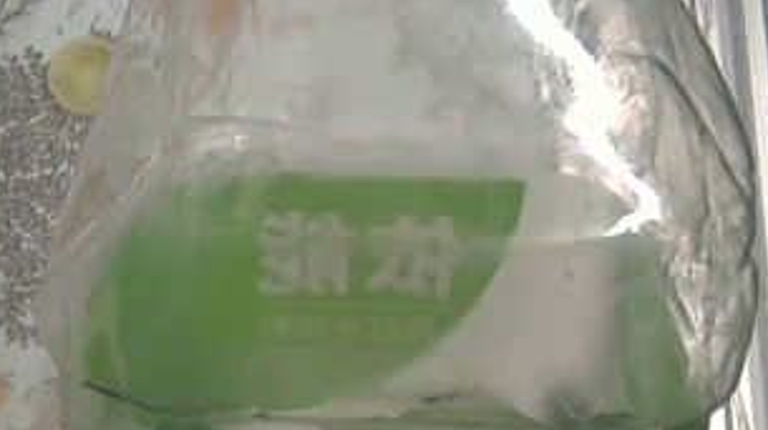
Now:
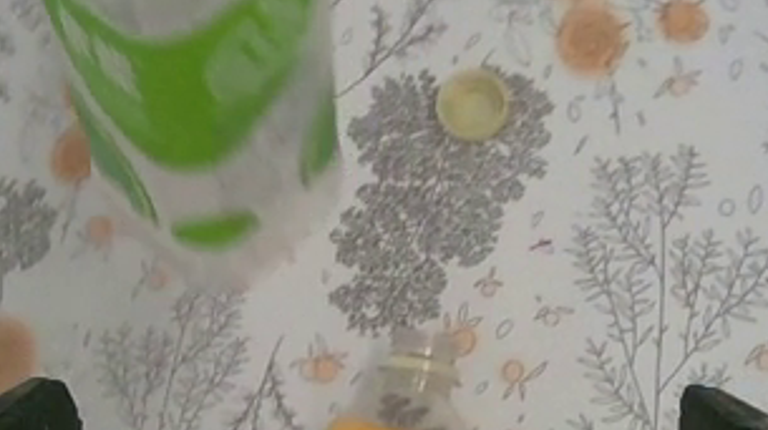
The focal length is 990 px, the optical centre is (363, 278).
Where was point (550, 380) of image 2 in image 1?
hidden
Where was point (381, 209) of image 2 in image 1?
[14, 207]
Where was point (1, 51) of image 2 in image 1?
out of view
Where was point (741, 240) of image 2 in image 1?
hidden
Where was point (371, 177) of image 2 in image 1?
out of view
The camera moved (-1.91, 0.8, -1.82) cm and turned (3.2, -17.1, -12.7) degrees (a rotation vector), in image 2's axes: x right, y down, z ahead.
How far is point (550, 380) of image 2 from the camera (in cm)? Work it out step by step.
Match in image 1: hidden, so can't triangulate
Depth ≈ 39.6 cm
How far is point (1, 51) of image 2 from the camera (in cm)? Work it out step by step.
Match in image 1: out of view, so can't triangulate
Depth ≈ 51.4 cm
